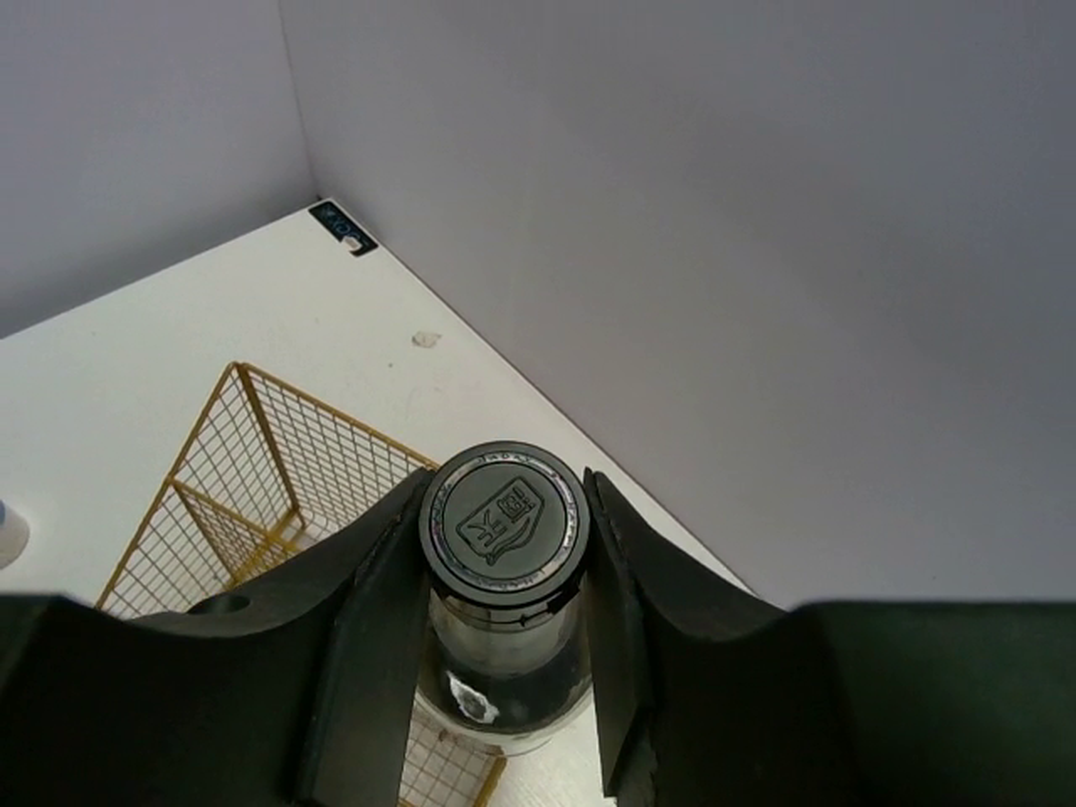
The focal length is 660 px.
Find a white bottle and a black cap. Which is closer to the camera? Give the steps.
White bottle: at (12, 525), depth ≈ 54.5 cm
Black cap: at (506, 516), depth ≈ 11.5 cm
Depths: 11.5 < 54.5
Closer: black cap
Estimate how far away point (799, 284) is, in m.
0.41
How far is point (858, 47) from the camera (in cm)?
31.7
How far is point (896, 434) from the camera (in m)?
0.41
